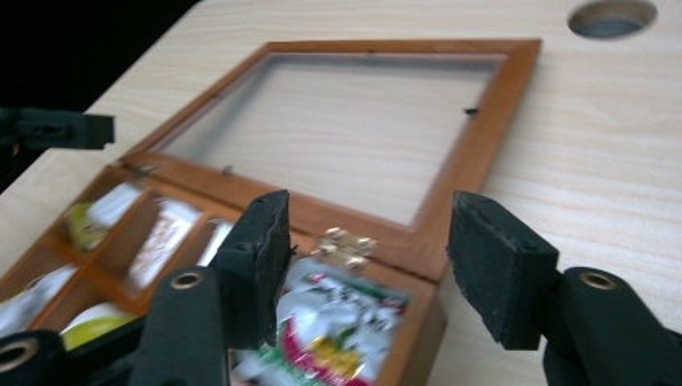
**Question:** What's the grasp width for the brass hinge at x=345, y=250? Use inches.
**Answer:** About 0.6in

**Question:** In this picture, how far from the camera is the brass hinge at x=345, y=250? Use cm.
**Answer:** About 15.1cm

